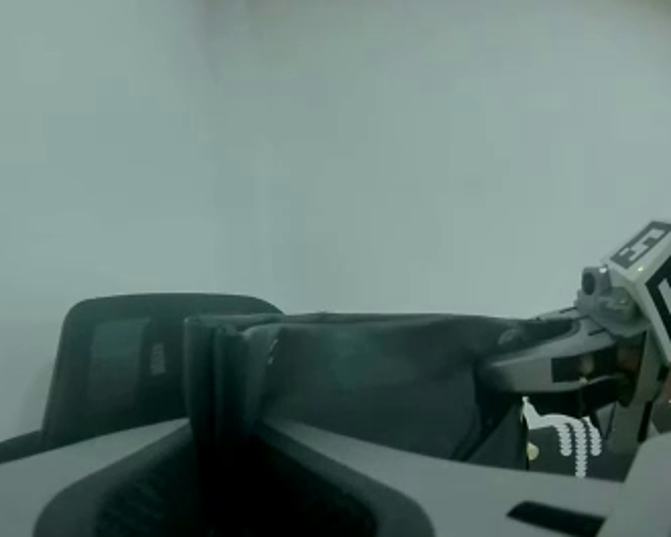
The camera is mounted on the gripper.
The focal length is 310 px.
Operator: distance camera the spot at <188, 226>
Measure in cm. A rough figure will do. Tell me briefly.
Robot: About 77 centimeters.
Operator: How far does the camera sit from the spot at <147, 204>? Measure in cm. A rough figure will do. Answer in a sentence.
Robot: It's roughly 57 centimeters from the lens.
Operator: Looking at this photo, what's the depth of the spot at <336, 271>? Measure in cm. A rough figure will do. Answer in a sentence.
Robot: That's 113 centimeters.
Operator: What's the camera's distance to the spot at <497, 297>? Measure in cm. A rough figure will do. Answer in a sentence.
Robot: I'd estimate 113 centimeters.
